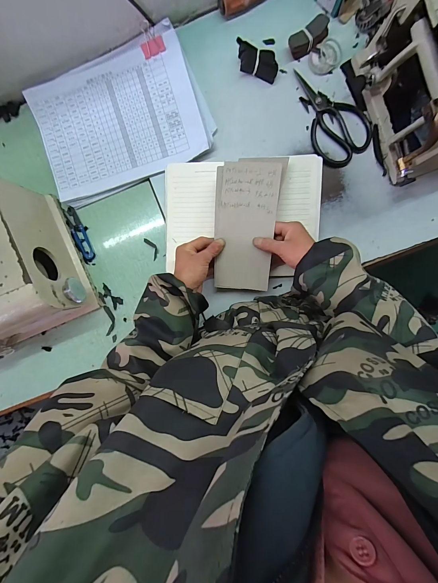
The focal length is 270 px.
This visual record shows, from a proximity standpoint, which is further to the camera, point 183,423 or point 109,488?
point 183,423

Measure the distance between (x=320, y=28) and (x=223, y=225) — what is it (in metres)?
0.380

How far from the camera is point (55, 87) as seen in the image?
498 millimetres

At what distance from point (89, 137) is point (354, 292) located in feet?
1.762

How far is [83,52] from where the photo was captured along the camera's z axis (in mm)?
481

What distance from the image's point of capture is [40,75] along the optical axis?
1.595 ft

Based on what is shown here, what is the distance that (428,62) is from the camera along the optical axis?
0.380m

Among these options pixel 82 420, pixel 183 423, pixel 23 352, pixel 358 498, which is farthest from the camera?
pixel 23 352

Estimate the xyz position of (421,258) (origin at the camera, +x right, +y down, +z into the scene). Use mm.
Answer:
(903, -147, 1203)

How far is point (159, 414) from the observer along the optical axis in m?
0.212

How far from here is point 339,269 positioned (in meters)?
0.364

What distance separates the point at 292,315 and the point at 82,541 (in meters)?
0.335

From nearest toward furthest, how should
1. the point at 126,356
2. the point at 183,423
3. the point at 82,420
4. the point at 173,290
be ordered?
1. the point at 183,423
2. the point at 82,420
3. the point at 126,356
4. the point at 173,290

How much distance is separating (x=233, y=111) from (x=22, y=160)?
0.419 m

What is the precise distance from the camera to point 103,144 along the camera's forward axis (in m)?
0.507

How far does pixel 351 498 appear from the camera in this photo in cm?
15.3

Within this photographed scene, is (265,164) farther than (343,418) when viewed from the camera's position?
Yes

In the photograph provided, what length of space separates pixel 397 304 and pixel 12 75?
715mm

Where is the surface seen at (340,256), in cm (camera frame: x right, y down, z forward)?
(16.8, -4.8, 37.3)

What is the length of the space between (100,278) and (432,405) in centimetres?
52.8

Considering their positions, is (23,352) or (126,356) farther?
(23,352)

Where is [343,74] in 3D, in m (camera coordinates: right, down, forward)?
(0.227, -0.395, 0.490)

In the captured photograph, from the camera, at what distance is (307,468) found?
129 millimetres
